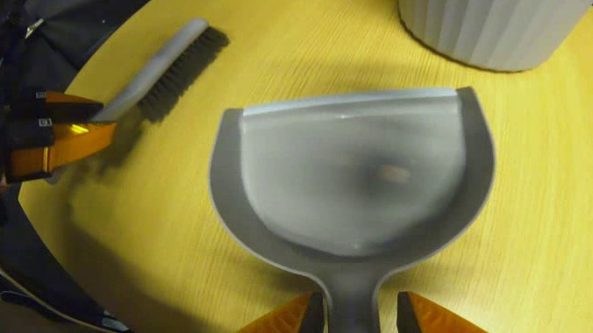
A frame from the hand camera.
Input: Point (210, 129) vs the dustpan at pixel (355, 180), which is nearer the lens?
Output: the dustpan at pixel (355, 180)
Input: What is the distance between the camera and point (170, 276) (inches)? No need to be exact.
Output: about 9in
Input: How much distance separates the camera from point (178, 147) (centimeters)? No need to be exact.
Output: about 27cm
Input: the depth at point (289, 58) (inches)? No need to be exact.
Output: about 11in
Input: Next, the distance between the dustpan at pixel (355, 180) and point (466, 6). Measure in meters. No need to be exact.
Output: about 0.18m
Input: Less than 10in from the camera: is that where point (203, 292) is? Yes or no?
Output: yes
